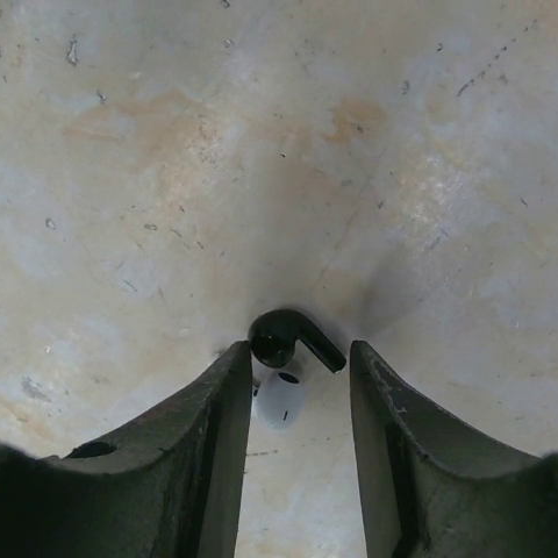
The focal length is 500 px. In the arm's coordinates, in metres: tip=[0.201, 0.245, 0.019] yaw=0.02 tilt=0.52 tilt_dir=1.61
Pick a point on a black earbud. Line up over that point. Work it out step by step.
Black earbud: pixel (281, 326)
Where the gripper would land: (300, 351)
Offset right in the image ≈ -0.006 m
Offset up in the image ≈ 0.009 m
Image right, in the arm's axes = (cos(yaw), sin(yaw)) = (cos(0.02), sin(0.02)) = (1.000, 0.020)
Image up, in the arm's axes = (-sin(yaw), cos(yaw)) = (-0.020, 1.000)
Move = offset right × image right + offset up × image up = -0.006 × (1.000, 0.020) + 0.009 × (-0.020, 1.000) = (-0.006, 0.009) m
Goal = tip + move = (0.201, 0.245) + (-0.006, 0.009) = (0.195, 0.254) m
Distance to move = √((-0.006)² + 0.009²) = 0.011 m
Lined up before moving (within 0.02 m)? 0.011 < 0.02, so yes
